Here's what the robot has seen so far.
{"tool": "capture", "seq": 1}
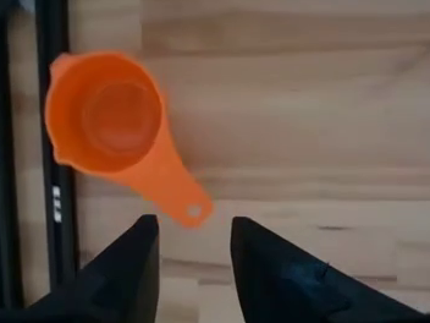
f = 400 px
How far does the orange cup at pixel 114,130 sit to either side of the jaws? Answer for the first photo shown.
Should be 2.1 inches left.
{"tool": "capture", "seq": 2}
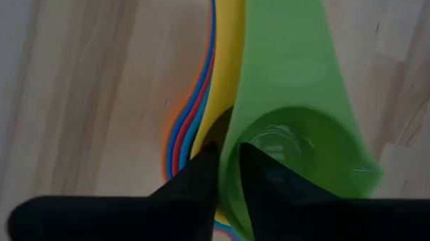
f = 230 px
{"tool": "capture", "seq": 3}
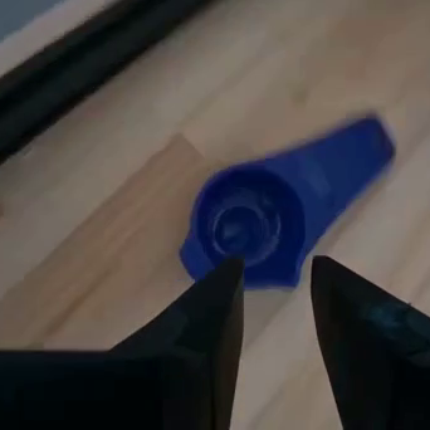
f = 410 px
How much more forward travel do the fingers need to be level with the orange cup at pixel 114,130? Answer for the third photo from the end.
8.6 inches along the approach axis.
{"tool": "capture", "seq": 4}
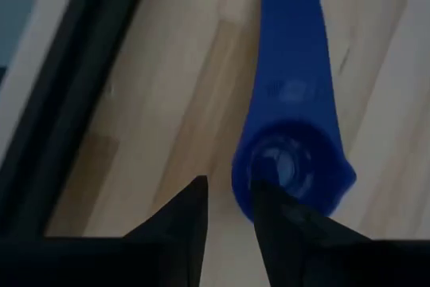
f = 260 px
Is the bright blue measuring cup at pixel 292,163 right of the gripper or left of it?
The bright blue measuring cup at pixel 292,163? right.
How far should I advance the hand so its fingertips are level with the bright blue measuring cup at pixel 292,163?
I'd say 0.7 inches.
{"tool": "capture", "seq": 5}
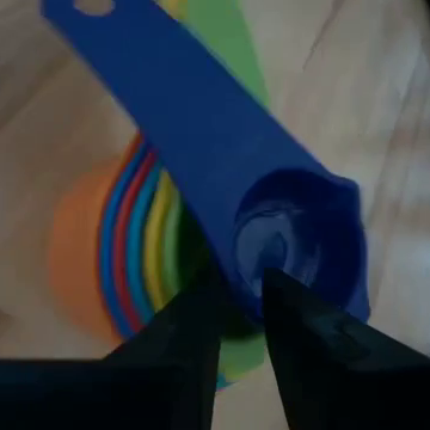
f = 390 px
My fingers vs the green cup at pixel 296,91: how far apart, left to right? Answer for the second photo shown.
About 1.0 inches right.
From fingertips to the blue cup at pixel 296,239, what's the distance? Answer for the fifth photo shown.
Approximately 0.9 inches.
